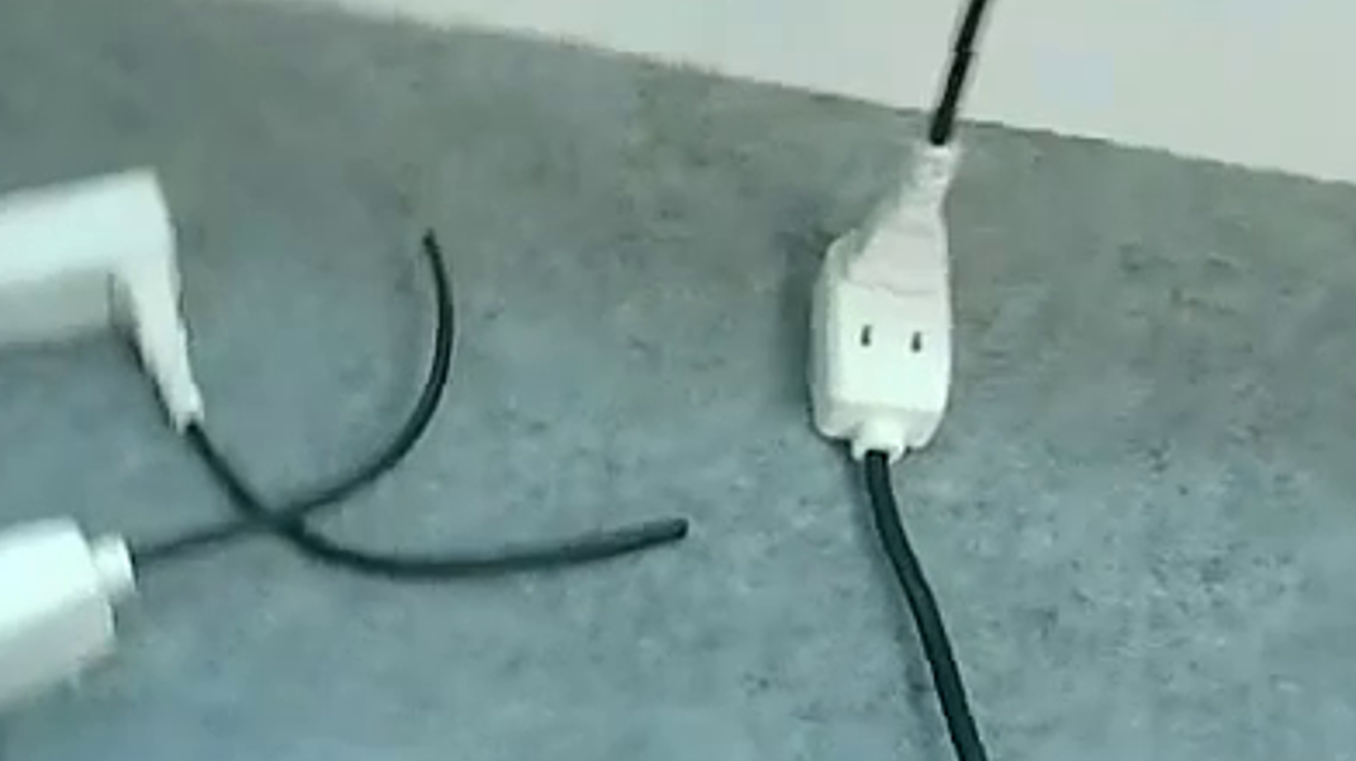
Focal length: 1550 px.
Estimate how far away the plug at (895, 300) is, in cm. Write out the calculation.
Real size ≈ 3.3 cm
Endpoints: (815, 298), (950, 302)
Size in the image = √((950 − 815)² + (302 − 298)²) = 135 px
Distance = focal length × real size ÷ size in the image = 1550 × 3.3 ÷ 135 = 37.9 cm
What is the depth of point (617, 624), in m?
0.34
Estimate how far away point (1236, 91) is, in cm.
44.4
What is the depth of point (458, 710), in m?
0.33
